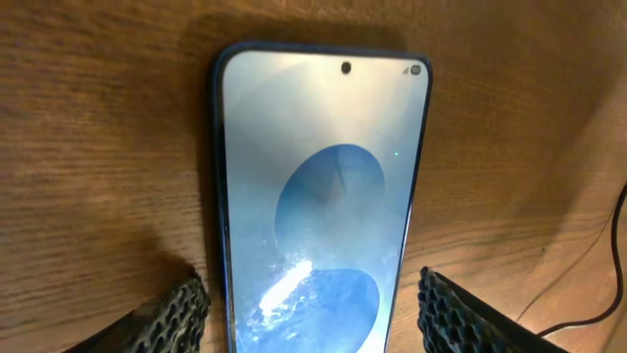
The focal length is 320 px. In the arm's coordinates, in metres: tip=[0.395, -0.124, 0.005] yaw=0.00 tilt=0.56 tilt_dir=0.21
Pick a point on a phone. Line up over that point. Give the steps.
Phone: at (313, 319)
Spot straight below the gripper: (292, 269)
Error right in the picture ≈ 0.009 m
Error up in the picture ≈ -0.025 m
Picture right, in the arm's axes = (cos(yaw), sin(yaw)) = (cos(0.00), sin(0.00)) = (1.000, 0.000)
Picture up, in the arm's axes = (-sin(yaw), cos(yaw)) = (0.000, 1.000)
Move = error right × picture right + error up × picture up = 0.009 × (1.000, 0.000) + (-0.025) × (0.000, 1.000) = (0.009, -0.025) m
Target = tip + move = (0.395, -0.124) + (0.009, -0.025) = (0.404, -0.149) m
Length of the move = √(0.009² + (-0.025)²) = 0.027 m
Lined up before moving (within 0.02 m)? 0.027 ≥ 0.02, so no
